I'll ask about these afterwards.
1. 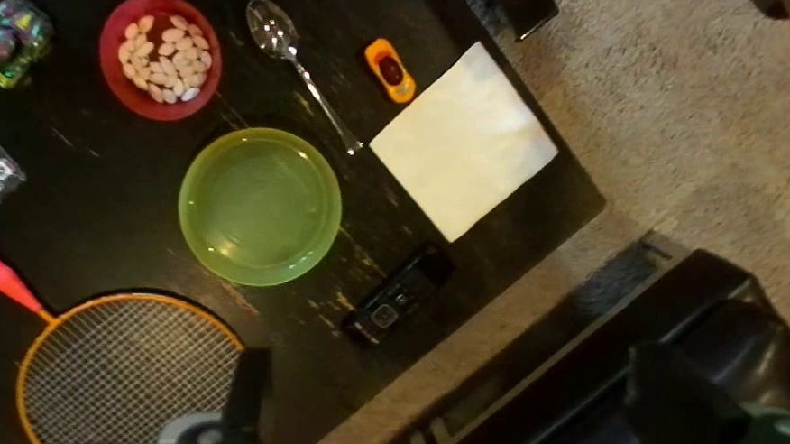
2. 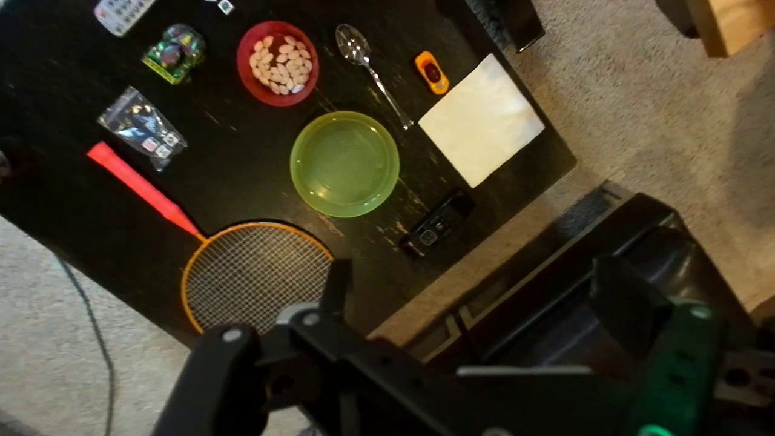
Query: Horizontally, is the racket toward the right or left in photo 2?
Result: left
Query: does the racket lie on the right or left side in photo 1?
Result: left
